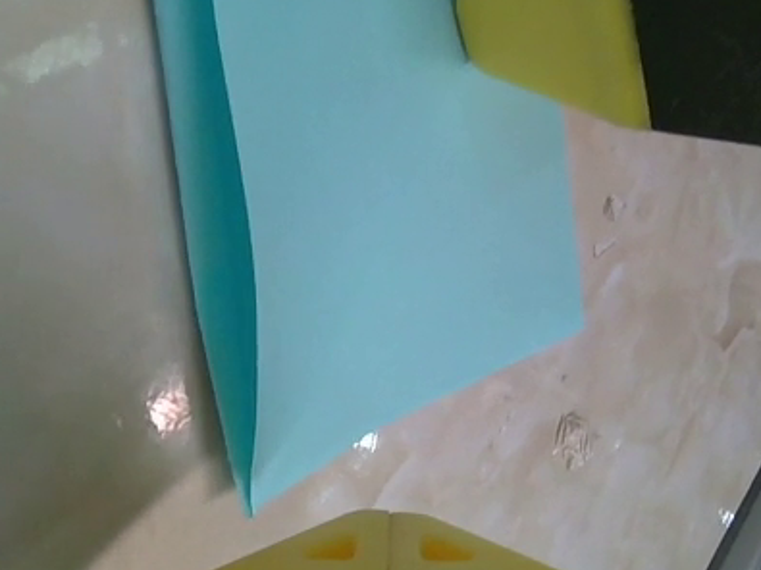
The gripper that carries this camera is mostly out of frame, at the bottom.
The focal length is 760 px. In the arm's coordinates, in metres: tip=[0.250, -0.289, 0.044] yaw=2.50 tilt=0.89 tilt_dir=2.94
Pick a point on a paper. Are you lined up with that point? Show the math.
Paper: pixel (376, 191)
Where the gripper would land, going straight down: (243, 487)
Gap right in the image ≈ 0.028 m
Gap up in the image ≈ 0.043 m
Image right, in the arm's axes = (cos(yaw), sin(yaw)) = (cos(2.50), sin(2.50)) = (-0.801, 0.598)
Image up, in the arm's axes = (-sin(yaw), cos(yaw)) = (-0.598, -0.801)
Move = gap right × image right + gap up × image up = 0.028 × (-0.801, 0.598) + 0.043 × (-0.598, -0.801) = (-0.048, -0.018) m
Target = tip + move = (0.250, -0.289) + (-0.048, -0.018) = (0.202, -0.307) m
Length of the move = √((-0.048)² + (-0.018)²) = 0.051 m
Lined up (within 0.02 m)? 0.051 ≥ 0.02, so no
